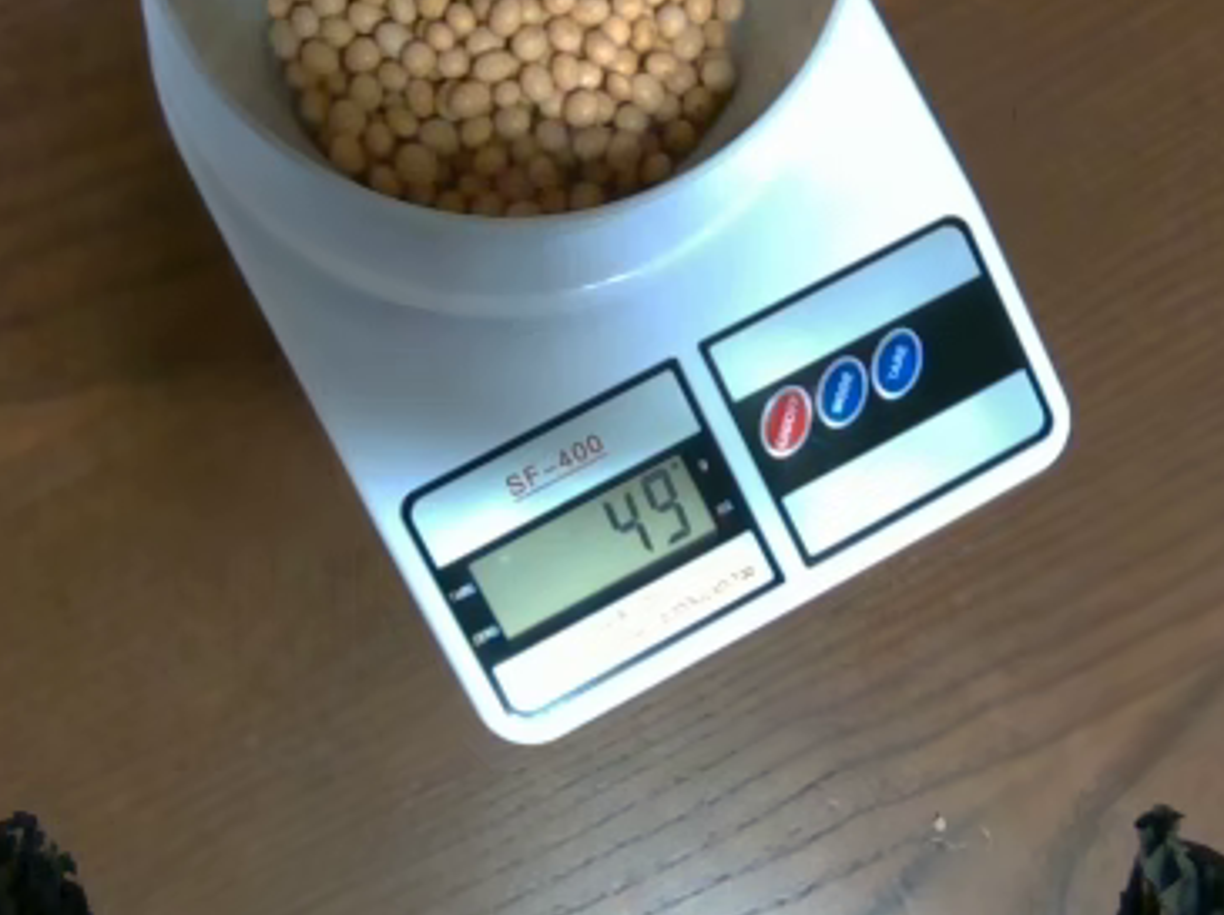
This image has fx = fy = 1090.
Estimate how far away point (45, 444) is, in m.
0.245
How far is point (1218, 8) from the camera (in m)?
0.276
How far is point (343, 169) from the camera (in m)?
0.204
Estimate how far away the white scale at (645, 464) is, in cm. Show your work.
Real size ≈ 15.0 cm
Edges: (340, 450), (940, 136)
Size in the image = sqrt((940 - 340)^2 + (450 - 136)^2) = 677 px
Distance from the camera = focal length * real size / size in the image = 1090 * 15.0 / 677 = 24.2 cm
